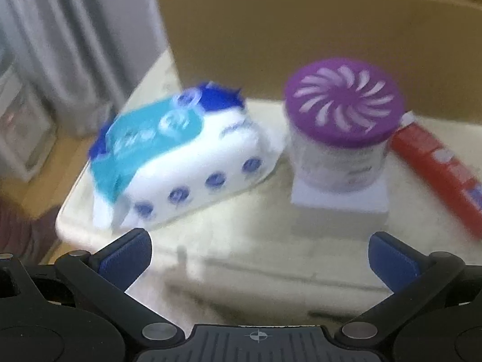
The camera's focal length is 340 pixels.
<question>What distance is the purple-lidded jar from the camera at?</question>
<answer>17.3 cm.</answer>
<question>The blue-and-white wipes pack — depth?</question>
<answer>20.6 cm.</answer>
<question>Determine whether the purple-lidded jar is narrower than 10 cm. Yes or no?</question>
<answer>Yes.</answer>
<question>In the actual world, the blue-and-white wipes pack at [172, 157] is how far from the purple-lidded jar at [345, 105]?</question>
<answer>10.8 cm.</answer>
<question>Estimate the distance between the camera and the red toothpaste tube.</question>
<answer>23.4 cm.</answer>
